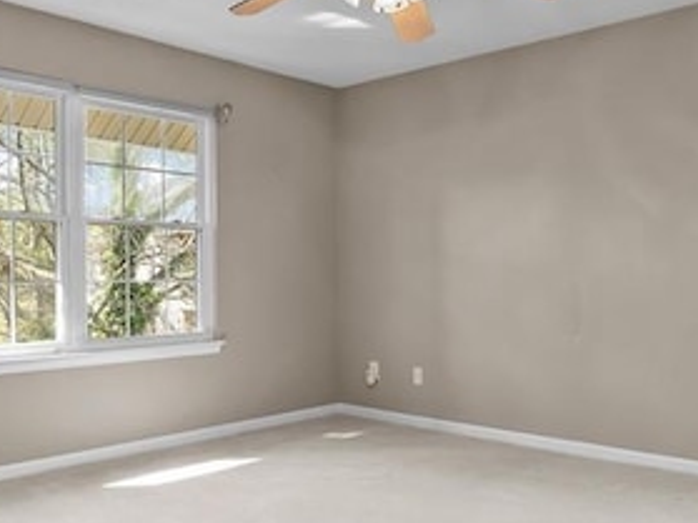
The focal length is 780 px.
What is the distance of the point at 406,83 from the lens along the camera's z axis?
541 centimetres

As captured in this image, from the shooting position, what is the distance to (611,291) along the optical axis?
430 centimetres

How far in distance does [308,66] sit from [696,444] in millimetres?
3351

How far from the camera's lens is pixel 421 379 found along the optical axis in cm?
530

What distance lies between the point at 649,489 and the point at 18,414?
10.6ft

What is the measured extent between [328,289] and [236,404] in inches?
45.1

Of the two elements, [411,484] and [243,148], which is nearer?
[411,484]

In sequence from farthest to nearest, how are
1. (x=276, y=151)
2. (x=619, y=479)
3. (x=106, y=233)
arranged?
1. (x=276, y=151)
2. (x=106, y=233)
3. (x=619, y=479)

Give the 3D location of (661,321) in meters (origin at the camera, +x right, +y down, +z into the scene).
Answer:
(1.69, 0.33, 4.09)

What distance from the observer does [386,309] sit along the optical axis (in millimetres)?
5531

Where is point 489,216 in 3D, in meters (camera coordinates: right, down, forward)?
(0.90, -0.28, 4.92)

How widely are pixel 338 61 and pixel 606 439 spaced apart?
9.49ft

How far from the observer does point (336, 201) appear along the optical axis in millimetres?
5851

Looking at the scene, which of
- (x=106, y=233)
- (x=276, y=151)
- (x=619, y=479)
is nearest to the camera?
(x=619, y=479)

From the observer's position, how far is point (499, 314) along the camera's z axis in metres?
4.86

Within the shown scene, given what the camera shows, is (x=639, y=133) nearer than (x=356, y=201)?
Yes

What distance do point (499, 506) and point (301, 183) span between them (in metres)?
2.92

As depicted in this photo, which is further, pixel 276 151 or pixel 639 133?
pixel 276 151

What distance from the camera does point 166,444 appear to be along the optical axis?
4.77 metres

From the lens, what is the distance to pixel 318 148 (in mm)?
5750

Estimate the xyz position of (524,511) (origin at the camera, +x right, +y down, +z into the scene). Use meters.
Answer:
(0.78, 1.11, 3.38)

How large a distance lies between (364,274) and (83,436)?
2208 mm

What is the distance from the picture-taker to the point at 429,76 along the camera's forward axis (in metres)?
5.27
